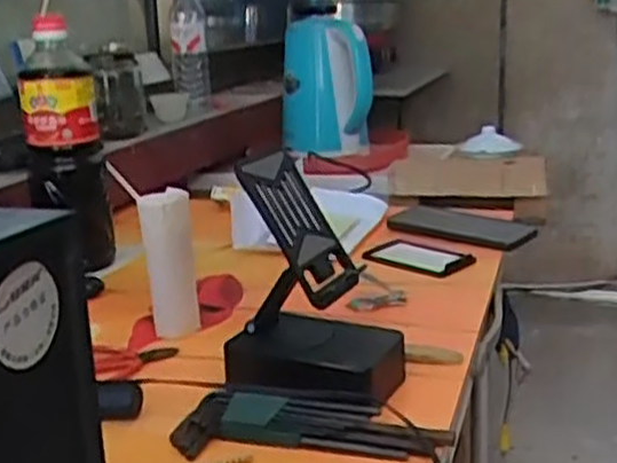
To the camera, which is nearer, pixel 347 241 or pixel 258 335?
pixel 258 335

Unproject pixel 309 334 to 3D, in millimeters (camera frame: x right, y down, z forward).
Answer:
(1, 77, 633)

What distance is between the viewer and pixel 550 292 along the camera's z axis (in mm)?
2148

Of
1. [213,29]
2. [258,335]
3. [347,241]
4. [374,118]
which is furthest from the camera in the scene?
[213,29]

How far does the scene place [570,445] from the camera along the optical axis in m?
1.469

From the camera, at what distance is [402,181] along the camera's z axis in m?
1.177

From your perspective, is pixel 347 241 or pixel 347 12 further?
pixel 347 12

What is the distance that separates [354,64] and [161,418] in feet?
3.241

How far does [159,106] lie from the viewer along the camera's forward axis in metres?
1.328

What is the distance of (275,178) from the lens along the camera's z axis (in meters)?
0.605

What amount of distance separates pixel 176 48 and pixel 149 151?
1.090 ft

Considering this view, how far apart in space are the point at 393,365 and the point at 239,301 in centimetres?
27.0

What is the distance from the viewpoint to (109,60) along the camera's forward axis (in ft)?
3.872

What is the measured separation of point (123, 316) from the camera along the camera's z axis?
0.796 meters

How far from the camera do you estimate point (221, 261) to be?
94.4cm

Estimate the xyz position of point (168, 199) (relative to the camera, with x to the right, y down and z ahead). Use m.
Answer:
(-0.117, -0.026, 0.707)

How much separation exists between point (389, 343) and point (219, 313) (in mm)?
236

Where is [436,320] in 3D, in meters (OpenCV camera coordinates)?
(0.113, 0.078, 0.733)

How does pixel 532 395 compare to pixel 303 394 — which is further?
pixel 532 395

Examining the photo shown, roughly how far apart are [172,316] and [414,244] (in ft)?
1.016

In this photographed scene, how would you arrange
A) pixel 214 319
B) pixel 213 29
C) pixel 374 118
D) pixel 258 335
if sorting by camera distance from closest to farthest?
pixel 258 335 < pixel 214 319 < pixel 374 118 < pixel 213 29

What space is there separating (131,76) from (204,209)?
0.706 ft

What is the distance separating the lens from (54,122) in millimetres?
852
